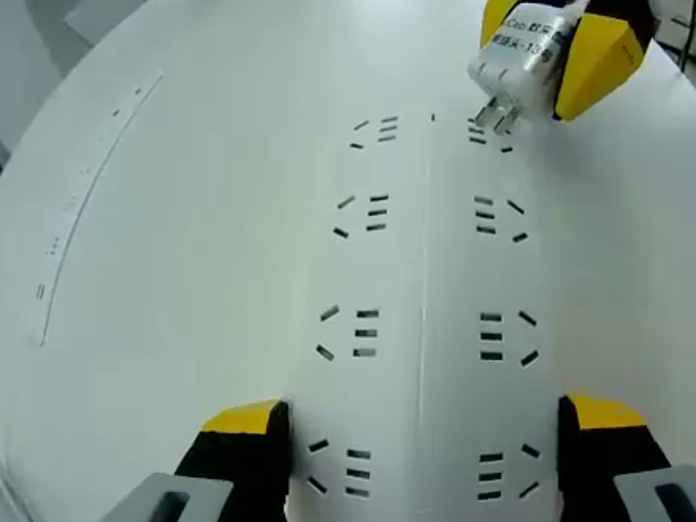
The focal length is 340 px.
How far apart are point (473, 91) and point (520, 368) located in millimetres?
176

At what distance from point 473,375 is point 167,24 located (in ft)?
2.162

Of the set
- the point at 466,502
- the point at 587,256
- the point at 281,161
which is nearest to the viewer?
the point at 466,502

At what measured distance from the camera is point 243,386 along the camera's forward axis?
136mm

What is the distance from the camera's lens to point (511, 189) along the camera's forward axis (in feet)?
0.385

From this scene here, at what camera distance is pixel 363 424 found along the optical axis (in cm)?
9.0

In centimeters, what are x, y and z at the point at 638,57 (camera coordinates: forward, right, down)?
(7.3, 10.5, -7.8)

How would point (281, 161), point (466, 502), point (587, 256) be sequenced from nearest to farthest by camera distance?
point (466, 502), point (587, 256), point (281, 161)

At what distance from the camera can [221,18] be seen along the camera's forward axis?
34.8 cm

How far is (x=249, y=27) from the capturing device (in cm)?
30.2

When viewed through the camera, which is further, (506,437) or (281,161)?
(281,161)

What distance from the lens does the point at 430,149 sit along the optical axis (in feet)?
0.411

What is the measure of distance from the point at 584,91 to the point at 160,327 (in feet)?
0.726

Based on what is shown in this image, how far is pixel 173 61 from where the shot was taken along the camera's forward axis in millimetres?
309

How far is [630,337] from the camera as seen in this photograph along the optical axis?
10.7cm

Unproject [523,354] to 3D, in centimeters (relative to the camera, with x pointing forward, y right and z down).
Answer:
(9.3, 5.4, 3.0)

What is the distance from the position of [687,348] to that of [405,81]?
0.234m

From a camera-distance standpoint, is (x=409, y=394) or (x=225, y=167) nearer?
(x=409, y=394)

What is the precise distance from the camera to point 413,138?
0.426ft

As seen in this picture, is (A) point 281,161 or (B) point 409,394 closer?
(B) point 409,394

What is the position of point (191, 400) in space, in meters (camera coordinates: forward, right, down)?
(0.138, -0.077, 0.065)

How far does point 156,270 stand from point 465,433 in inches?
6.94

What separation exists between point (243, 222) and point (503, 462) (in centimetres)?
15.9
